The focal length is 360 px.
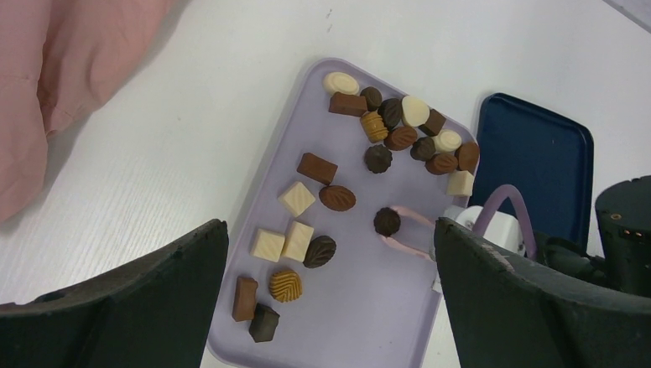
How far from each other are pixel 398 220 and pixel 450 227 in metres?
0.249

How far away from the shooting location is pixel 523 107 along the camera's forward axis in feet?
1.491

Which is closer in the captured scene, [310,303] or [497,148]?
[310,303]

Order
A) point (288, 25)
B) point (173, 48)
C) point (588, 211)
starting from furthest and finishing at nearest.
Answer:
point (588, 211)
point (288, 25)
point (173, 48)

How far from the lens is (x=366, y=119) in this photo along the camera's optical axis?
1.222 feet

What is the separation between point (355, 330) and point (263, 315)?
0.099 metres

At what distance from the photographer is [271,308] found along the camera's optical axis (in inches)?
12.84

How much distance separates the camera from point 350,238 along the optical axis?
0.366 metres

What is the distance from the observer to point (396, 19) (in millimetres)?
410

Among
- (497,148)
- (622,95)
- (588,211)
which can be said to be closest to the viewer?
(497,148)

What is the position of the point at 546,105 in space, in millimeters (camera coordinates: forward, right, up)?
(472, 295, 105)

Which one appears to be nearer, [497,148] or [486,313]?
[486,313]

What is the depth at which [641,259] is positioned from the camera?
180 mm

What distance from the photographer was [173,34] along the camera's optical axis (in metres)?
0.333

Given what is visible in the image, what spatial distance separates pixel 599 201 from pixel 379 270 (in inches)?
8.48

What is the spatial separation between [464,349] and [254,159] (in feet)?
0.881

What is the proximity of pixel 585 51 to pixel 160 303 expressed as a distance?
62.7 centimetres

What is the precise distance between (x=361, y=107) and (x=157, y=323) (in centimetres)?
30.5

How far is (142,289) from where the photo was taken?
0.275 ft

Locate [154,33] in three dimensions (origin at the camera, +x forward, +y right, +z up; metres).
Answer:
(0.303, -0.142, 0.125)

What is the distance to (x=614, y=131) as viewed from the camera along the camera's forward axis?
509 millimetres

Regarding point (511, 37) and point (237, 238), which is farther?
point (511, 37)

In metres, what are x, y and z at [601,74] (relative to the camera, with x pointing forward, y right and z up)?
(0.512, 0.404, 0.161)
